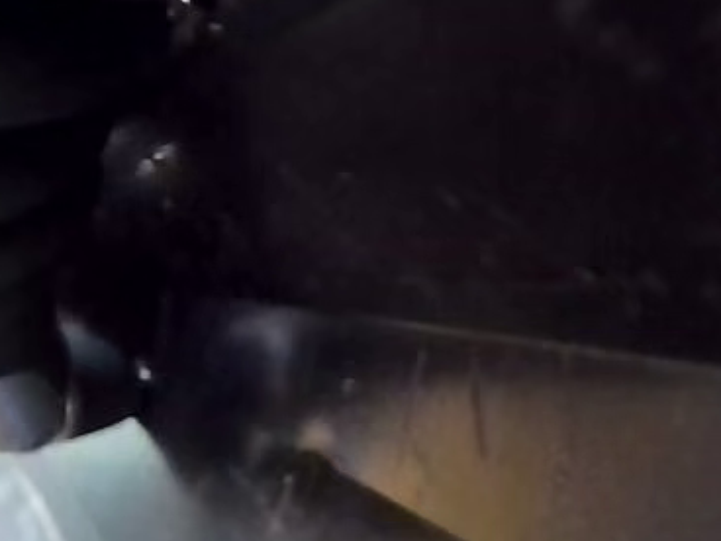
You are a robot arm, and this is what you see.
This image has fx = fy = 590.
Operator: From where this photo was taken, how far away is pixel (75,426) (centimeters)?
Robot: 9.2cm
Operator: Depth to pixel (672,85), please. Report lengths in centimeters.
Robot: 6.9cm
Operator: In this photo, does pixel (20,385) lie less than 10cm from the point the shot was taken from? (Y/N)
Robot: Y
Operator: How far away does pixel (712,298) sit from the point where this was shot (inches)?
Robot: 2.2in
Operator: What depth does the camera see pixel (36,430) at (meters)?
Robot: 0.080m
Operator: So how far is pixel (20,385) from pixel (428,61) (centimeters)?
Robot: 6.3cm
